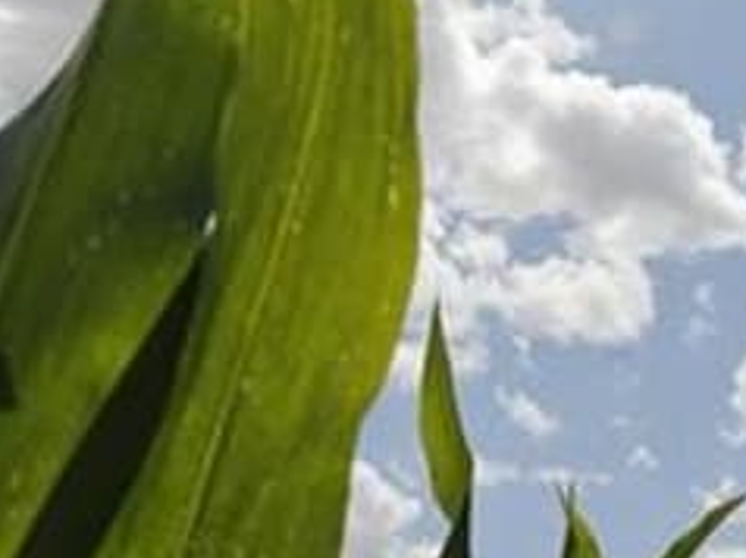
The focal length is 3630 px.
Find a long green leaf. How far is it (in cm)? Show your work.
Location: (443, 424)
Edge pixels: (430, 315), (452, 518)
Size in pixels = √((452 - 430)² + (518 - 315)²) = 204 px
Physical size ≈ 17.4 cm
Distance = focal length × physical size / size in pixels = 3630 × 17.4 / 204 = 309.6 cm
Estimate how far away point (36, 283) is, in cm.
205.6
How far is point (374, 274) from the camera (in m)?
2.135
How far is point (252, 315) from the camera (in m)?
2.141
